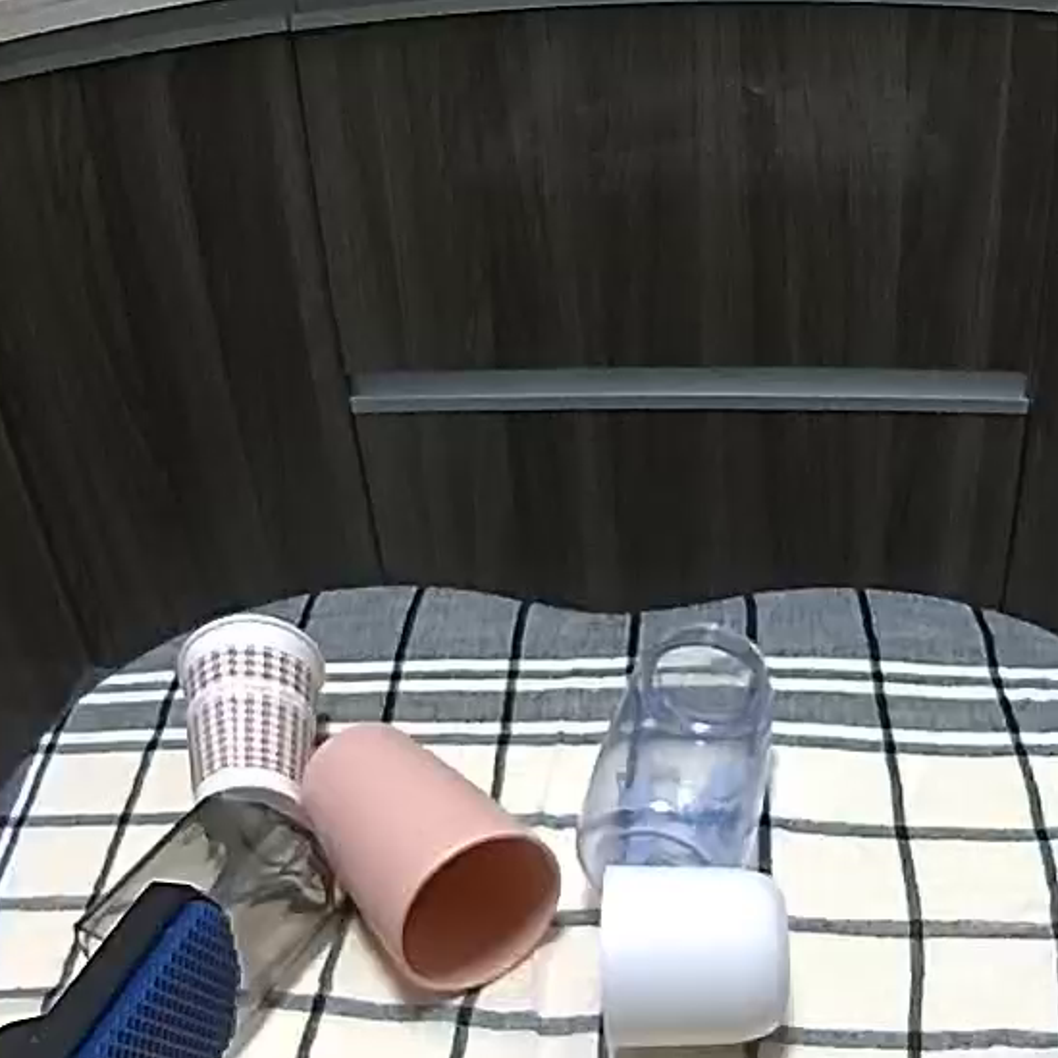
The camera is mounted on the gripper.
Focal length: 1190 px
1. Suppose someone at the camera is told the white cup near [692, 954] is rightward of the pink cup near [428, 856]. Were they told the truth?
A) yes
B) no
A
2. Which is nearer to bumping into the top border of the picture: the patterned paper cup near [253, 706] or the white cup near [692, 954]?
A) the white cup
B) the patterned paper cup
B
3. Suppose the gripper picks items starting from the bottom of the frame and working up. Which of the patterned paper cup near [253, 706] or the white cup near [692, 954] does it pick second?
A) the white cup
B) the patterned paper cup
B
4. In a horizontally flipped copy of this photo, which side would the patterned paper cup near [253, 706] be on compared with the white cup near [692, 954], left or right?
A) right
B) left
A
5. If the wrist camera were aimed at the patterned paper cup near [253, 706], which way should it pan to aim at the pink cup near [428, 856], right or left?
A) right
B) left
A
